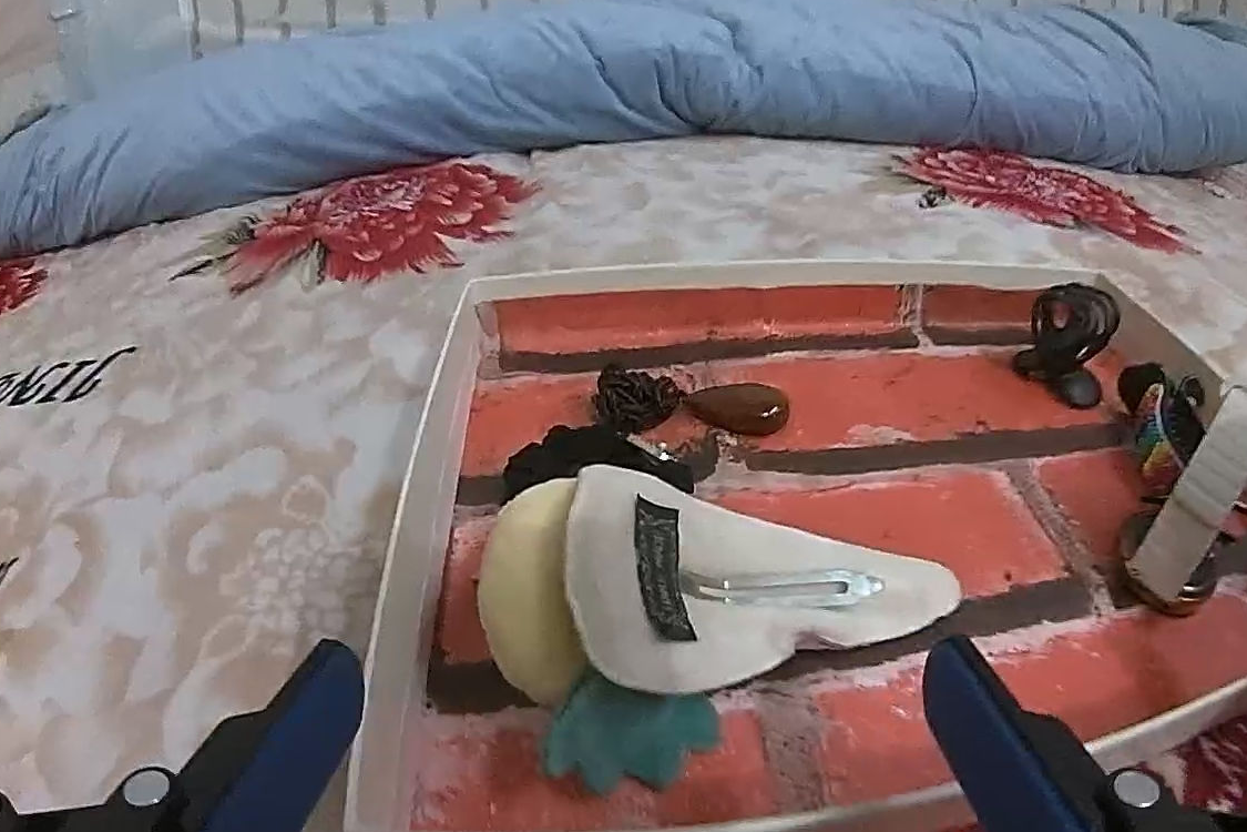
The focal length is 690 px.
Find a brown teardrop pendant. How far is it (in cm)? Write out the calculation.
Location: (745, 409)
Edge pixels: (686, 410), (789, 410)
Size in the image = 789 - 686 = 103 px
Actual size ≈ 3.8 cm
Distance = focal length · actual size / size in the image = 690 · 3.8 / 103 = 25.5 cm
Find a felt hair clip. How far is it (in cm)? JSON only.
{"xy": [750, 579], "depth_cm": 16.8}
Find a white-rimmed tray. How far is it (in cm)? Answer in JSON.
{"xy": [407, 525], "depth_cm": 17.4}
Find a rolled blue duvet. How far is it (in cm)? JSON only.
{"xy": [640, 69], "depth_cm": 56.4}
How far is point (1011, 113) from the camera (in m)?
0.577
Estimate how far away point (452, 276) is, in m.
0.379
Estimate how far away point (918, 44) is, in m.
0.585
